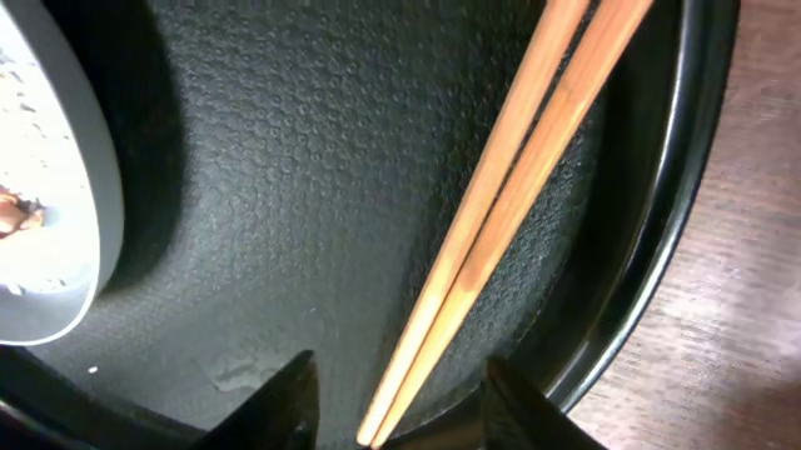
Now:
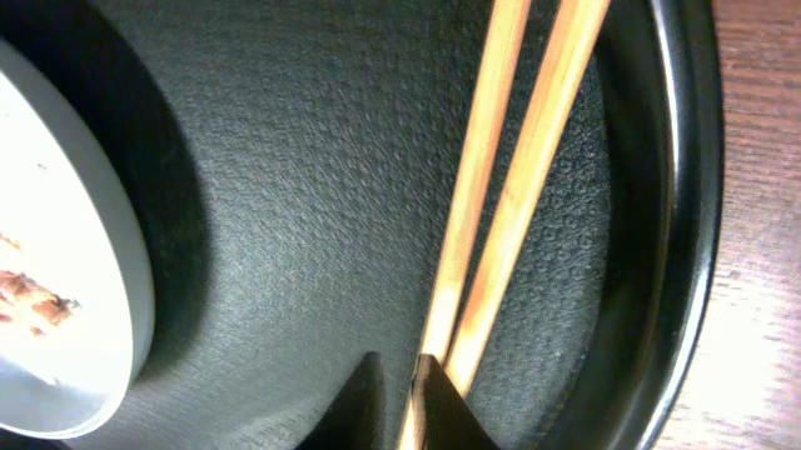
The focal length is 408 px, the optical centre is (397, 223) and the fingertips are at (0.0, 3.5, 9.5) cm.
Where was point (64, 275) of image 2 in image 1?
[28, 174]
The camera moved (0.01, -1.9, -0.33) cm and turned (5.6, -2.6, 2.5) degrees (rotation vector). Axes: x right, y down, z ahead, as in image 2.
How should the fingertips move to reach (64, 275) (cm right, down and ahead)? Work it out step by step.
Match in image 1: (28, 174)
Lens distortion: small
With the camera's turn undone = (28, 174) rotated by (-5.6, 2.6, -2.5) degrees = (61, 230)
Shift in y = 230 - 275 = -45 px
Pixels from centre = 230 - 223 = 7 px
Depth = (focal length * move down - pixels from centre * move ahead) / shift = (408 * (-1.9) - 7 * (-0.33)) / (-45) = (-775.2 - (-2.31)) / (-45) = -772.89 / (-45) = 17.2 cm
Right of the camera ≈ -14.2 cm
Down from the camera ≈ 2.2 cm
From the fingertips = (right, down, depth) - fingertips = (-14.2, 2.2, 17.2) - (0.0, 3.5, 9.5) = (-14.2, -1.3, 7.7) cm
Would closing now pinch that exact spot? no
